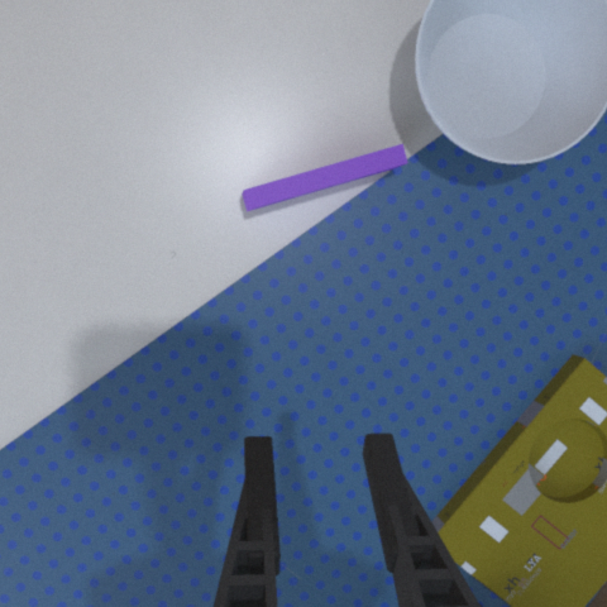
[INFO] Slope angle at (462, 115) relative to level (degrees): 0°
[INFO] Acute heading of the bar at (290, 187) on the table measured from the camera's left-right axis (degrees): 16°
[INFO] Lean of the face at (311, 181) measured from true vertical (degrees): 90°
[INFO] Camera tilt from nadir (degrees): 9°
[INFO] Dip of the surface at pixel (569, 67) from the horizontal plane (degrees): 63°
